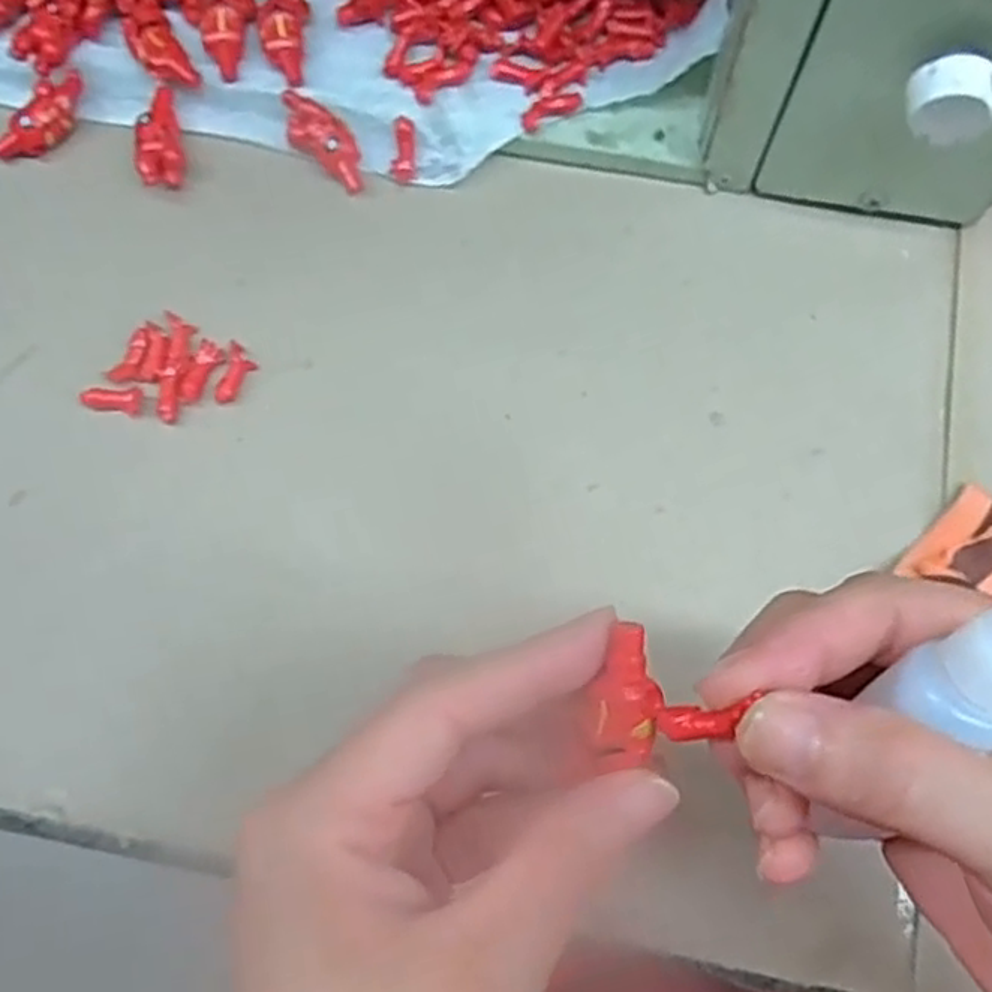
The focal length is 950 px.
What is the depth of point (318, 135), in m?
0.350
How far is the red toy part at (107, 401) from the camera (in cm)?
32.8
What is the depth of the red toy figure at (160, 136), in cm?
36.1
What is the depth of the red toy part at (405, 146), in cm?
35.7
